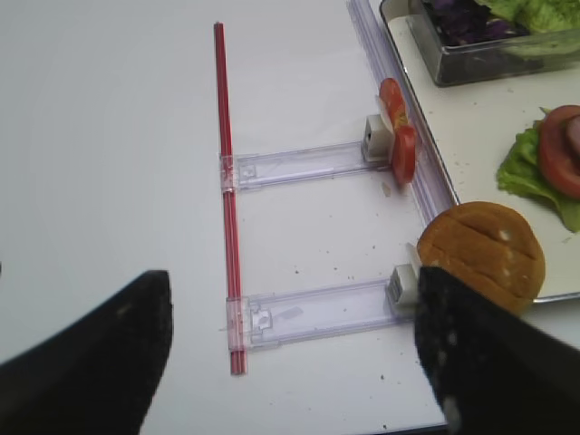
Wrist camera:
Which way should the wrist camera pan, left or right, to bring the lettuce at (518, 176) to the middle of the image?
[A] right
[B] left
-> A
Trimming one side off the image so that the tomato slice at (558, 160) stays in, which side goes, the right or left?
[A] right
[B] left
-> B
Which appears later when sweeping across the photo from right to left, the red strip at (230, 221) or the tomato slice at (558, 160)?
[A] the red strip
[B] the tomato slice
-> A
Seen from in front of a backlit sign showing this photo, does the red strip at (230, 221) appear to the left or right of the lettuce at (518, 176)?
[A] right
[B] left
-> B
